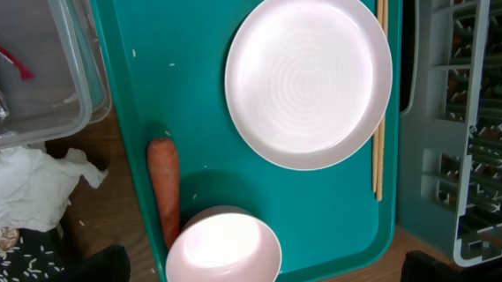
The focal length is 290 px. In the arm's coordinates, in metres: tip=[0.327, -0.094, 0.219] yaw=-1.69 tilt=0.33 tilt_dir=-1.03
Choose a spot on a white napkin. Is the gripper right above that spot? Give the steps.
White napkin: pixel (31, 181)
Spot straight below the gripper: (210, 138)
Gap right in the picture ≈ -0.141 m
Gap up in the picture ≈ -0.017 m
Picture right, in the arm's axes = (cos(yaw), sin(yaw)) = (cos(-1.69), sin(-1.69)) = (-0.119, -0.993)
Picture up, in the arm's axes = (-sin(yaw), cos(yaw)) = (0.993, -0.119)
Move = gap right × picture right + gap up × picture up = -0.141 × (-0.119, -0.993) + (-0.017) × (0.993, -0.119) = (0.000, 0.142) m
Target = tip + move = (0.327, -0.094) + (0.000, 0.142) = (0.327, 0.048) m
Length of the move = √(0.000² + 0.142²) = 0.142 m
Lined up (within 0.02 m)? 0.142 ≥ 0.02, so no
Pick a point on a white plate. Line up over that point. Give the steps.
White plate: pixel (310, 75)
Spot straight below the gripper: (210, 138)
Gap right in the picture ≈ 0.108 m
Gap up in the picture ≈ 0.067 m
Picture right, in the arm's axes = (cos(yaw), sin(yaw)) = (cos(-1.69), sin(-1.69)) = (-0.119, -0.993)
Picture up, in the arm's axes = (-sin(yaw), cos(yaw)) = (0.993, -0.119)
Move = gap right × picture right + gap up × picture up = 0.108 × (-0.119, -0.993) + 0.067 × (0.993, -0.119) = (0.054, -0.115) m
Target = tip + move = (0.327, -0.094) + (0.054, -0.115) = (0.381, -0.209) m
Length of the move = √(0.054² + (-0.115)²) = 0.127 m
Already lined up (within 0.02 m)? 0.127 ≥ 0.02, so no
